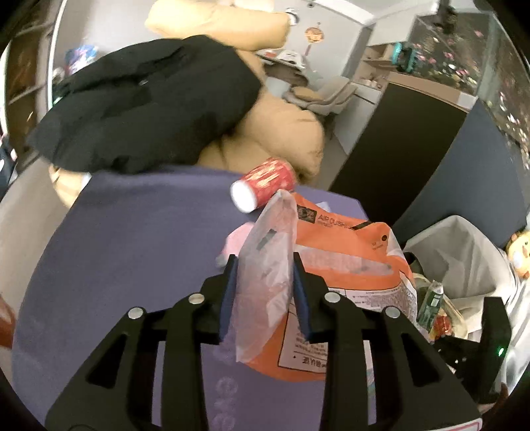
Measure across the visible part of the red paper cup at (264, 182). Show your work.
Real size ~ 10.8 cm
Edges: (232, 200), (292, 168)
Size in the image = sqrt((292 - 232)**2 + (200 - 168)**2) = 68 px
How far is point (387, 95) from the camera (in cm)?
55.5
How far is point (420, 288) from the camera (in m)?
0.309
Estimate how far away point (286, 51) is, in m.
2.129
